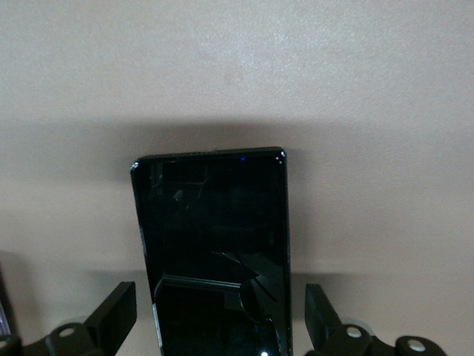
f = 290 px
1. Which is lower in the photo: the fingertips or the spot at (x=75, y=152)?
The fingertips.
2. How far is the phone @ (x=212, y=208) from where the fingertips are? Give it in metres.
0.061 m.
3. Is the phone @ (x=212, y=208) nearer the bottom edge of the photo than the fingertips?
No.
